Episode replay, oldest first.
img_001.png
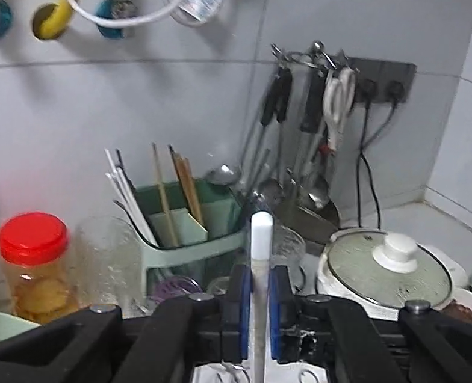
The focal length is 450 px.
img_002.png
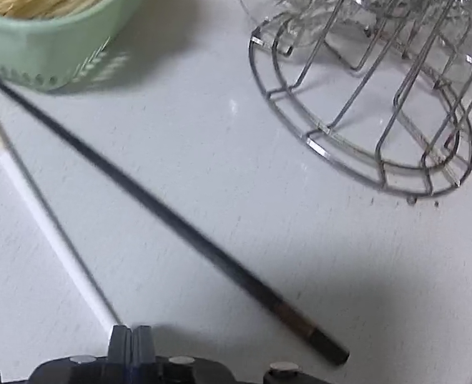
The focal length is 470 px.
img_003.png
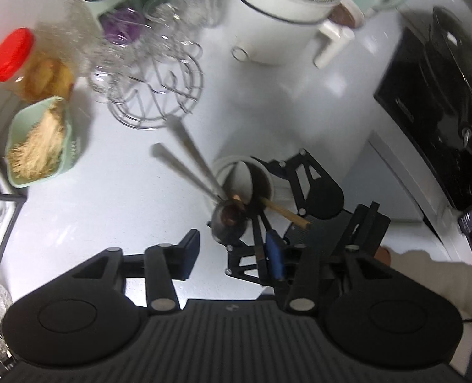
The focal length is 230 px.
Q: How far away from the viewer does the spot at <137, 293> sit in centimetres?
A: 33.1
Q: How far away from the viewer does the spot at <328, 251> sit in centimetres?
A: 21.2
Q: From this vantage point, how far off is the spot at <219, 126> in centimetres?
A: 36.9
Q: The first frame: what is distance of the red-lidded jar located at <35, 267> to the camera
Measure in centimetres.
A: 48.9
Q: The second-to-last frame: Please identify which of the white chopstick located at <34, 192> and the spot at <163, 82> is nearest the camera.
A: white chopstick located at <34, 192>
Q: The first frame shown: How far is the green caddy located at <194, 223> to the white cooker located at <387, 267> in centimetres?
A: 25.9
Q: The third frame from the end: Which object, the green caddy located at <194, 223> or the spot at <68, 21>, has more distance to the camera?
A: green caddy located at <194, 223>
